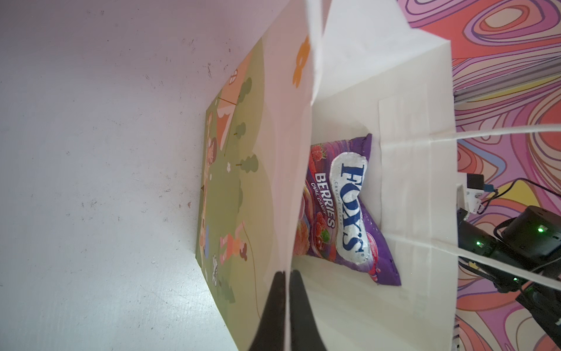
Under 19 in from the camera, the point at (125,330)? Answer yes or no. yes
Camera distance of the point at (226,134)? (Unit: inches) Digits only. 7.2
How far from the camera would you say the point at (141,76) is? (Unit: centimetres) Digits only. 27.6
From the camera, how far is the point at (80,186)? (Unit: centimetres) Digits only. 24.7
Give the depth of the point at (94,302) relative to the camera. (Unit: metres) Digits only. 0.251
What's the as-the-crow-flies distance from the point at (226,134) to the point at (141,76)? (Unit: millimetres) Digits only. 196
